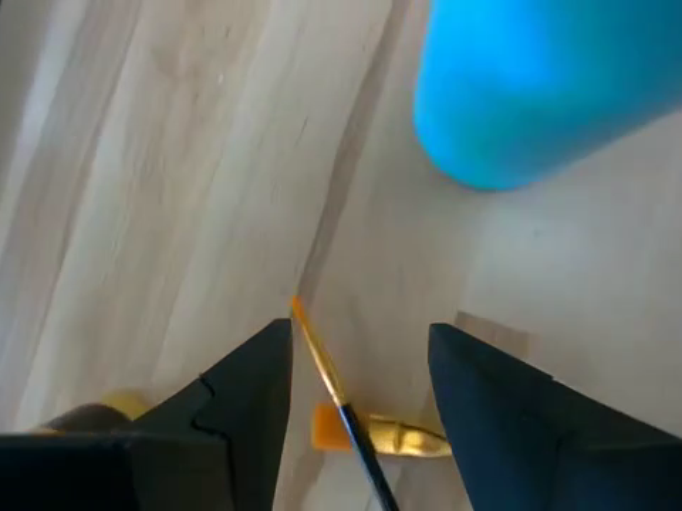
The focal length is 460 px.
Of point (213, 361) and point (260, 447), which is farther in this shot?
point (213, 361)

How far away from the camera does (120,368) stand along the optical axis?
151mm

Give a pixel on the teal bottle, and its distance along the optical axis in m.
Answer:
[543,85], 0.070 m

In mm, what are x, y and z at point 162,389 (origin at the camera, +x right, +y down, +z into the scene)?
(-60, 45, 150)

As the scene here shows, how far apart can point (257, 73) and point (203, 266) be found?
0.213 ft

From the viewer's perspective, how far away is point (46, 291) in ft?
0.51

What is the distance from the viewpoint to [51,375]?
154 mm

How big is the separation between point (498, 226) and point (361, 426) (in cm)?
7.4

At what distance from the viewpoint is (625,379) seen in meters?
0.14

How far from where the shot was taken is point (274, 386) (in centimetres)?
8.4

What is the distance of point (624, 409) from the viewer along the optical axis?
137 millimetres

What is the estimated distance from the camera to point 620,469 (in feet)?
0.16

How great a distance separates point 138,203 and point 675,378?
174 millimetres

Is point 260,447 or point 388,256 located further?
point 388,256

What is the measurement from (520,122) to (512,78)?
0.044 feet

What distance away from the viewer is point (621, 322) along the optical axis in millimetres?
138

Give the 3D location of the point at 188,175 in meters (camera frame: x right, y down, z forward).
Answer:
(-0.050, -0.026, 0.149)
